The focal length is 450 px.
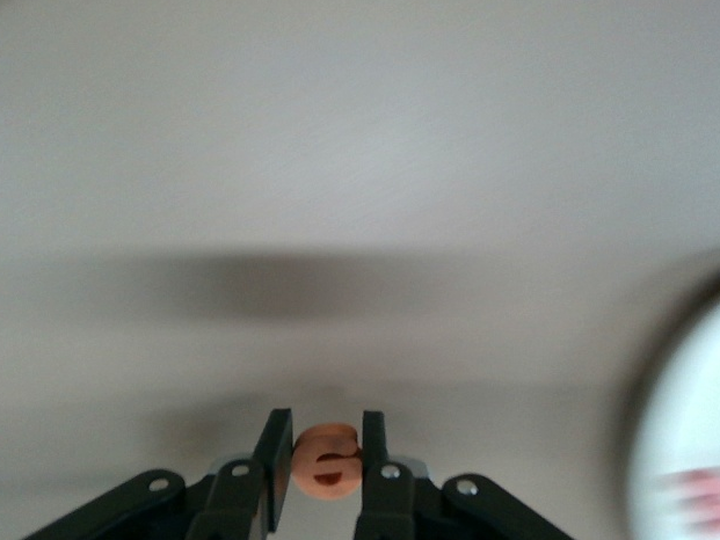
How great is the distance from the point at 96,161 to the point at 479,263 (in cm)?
16.8

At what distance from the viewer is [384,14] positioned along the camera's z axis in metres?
0.185

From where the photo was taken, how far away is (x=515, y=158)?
195 millimetres

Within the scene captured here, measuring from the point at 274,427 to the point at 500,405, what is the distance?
0.364 feet

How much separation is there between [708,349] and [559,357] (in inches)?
2.49

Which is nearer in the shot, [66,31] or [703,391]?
[66,31]

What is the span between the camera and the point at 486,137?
193mm

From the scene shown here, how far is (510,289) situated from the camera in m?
0.200

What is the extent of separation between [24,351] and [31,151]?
8.5cm

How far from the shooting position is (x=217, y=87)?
18.5cm

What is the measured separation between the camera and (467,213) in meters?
0.196

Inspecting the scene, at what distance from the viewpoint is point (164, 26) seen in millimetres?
181

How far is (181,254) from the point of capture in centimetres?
19.1

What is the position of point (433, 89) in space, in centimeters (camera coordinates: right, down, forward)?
(3.1, -7.6, 19.0)

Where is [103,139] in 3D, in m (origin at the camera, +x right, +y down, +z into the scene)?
(-0.106, -0.054, 0.184)

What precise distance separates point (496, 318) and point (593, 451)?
80 millimetres

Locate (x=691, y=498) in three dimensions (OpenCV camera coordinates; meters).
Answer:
(0.154, 0.106, 0.206)

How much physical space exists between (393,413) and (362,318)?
0.047m

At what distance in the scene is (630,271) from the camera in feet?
0.660

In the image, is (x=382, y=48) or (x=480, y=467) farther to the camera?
(x=480, y=467)
